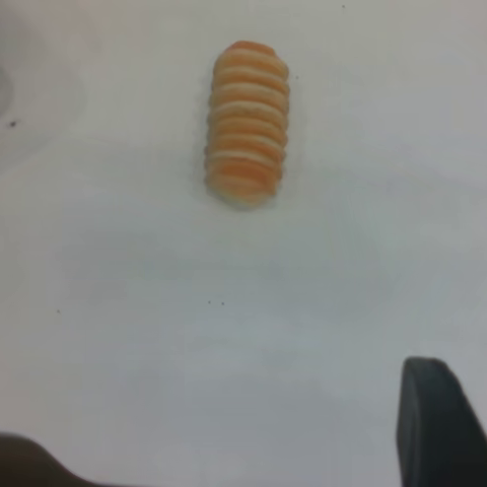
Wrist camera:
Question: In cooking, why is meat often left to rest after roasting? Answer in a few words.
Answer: So it keeps its juices

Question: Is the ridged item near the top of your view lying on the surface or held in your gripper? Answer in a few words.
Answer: Lying on the surface

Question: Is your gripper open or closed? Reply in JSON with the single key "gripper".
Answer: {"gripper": "open"}

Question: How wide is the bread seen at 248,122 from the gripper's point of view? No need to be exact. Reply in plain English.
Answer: The estimated width of the bread seen at 248,122 is 6 cm.

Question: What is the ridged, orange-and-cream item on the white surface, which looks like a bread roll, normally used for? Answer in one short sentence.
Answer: If it is a bread roll, as it looks, it is normally eaten as food.

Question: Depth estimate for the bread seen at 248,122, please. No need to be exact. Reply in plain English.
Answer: The picture puts the bread seen at 248,122 at a depth of 46 cm.

